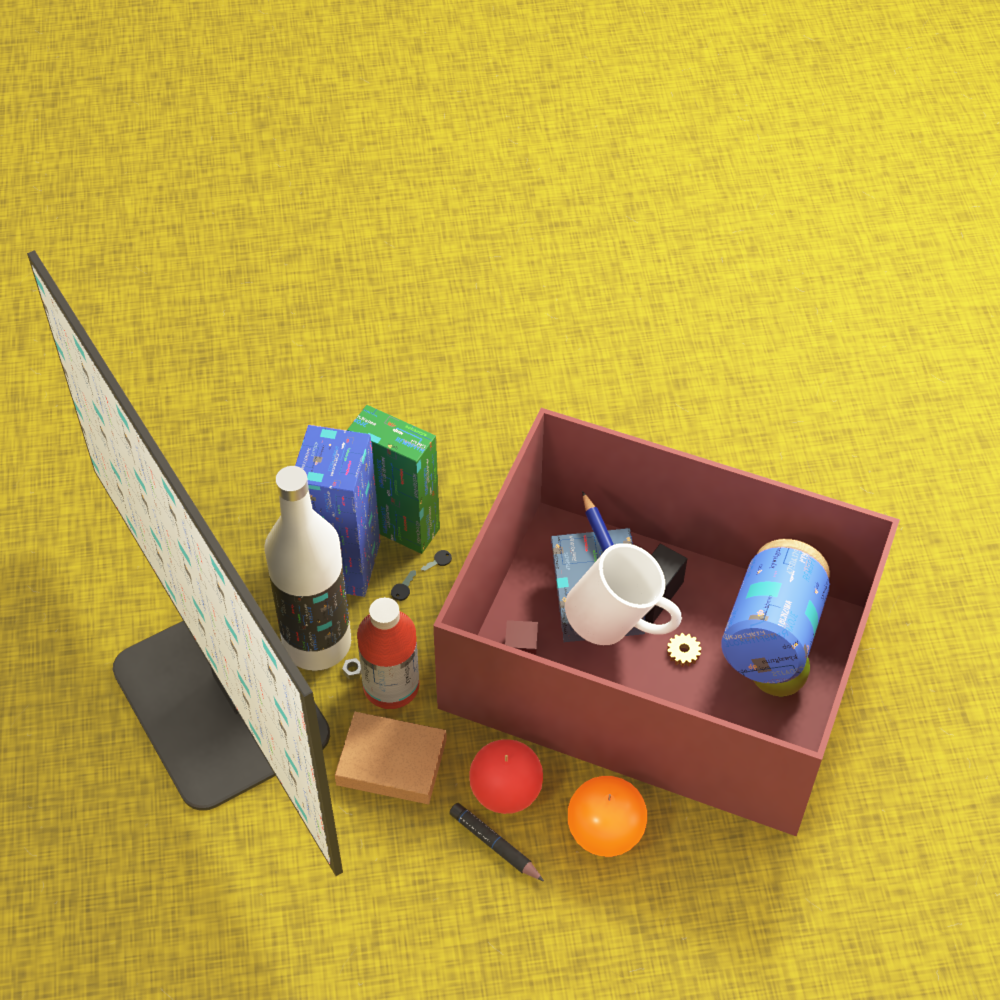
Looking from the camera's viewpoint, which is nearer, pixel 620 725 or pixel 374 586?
pixel 620 725

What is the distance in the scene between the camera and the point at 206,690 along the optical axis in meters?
1.883

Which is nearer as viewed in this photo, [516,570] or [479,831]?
[479,831]

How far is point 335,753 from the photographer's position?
185.0cm

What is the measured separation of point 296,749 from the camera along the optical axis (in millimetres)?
1534

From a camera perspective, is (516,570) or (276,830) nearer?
(276,830)

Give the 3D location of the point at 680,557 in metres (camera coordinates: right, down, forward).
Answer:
(0.199, 0.063, 1.933)

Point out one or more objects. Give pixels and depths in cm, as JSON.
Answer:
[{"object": "block", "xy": [522, 635], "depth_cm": 189.3}, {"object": "box", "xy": [344, 497], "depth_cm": 181.2}]

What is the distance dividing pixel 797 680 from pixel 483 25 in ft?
3.830

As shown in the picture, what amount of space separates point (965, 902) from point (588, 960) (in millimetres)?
385

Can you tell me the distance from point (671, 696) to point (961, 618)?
1.131ft

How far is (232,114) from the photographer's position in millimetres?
2427

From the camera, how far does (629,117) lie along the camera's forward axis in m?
2.426

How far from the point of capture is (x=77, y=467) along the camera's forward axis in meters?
2.069

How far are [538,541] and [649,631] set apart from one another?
0.794 feet

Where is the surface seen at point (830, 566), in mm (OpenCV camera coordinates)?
(363, 73, 1921)

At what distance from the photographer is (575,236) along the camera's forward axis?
2.293 m

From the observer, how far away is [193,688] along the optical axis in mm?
1884
